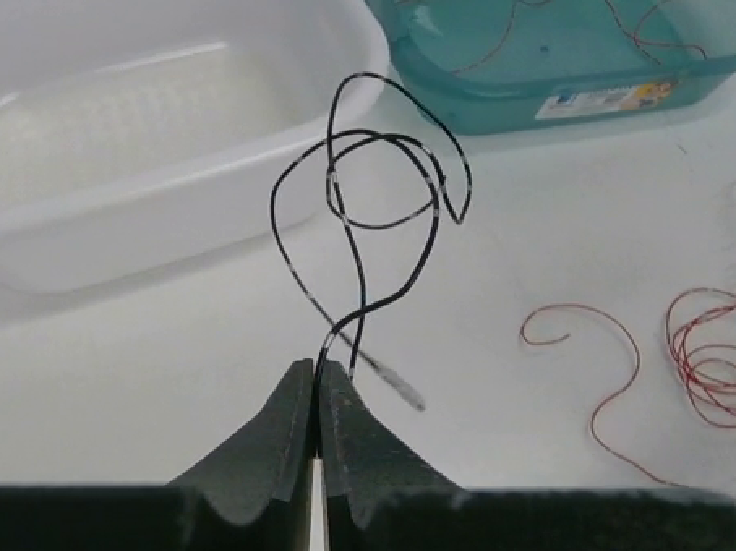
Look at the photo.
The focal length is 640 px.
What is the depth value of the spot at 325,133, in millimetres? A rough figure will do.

The spot at 325,133 sits about 398mm away.

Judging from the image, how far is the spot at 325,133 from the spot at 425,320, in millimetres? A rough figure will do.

Straight line: 177mm.

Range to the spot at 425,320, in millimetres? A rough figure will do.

Estimated at 503mm.

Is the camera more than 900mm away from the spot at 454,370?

Nope

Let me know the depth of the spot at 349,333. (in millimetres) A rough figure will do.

490mm or so.

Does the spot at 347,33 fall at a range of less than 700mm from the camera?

Yep

